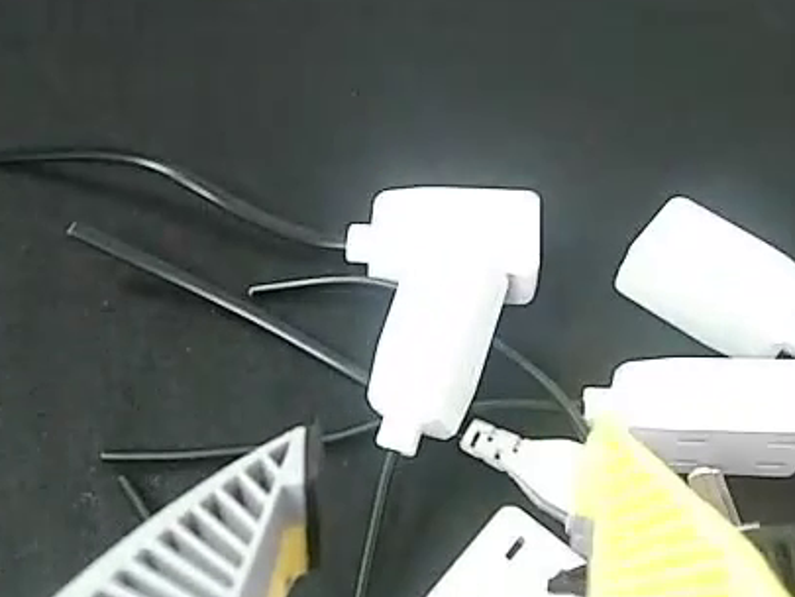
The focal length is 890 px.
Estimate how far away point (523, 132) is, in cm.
29.9
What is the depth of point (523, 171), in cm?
29.1
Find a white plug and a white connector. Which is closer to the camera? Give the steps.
White plug: pixel (693, 268), depth ~ 25.1 cm
White connector: pixel (733, 415), depth ~ 22.1 cm
Comparison: 22.1 < 25.1
Closer: white connector
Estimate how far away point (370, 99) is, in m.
0.306
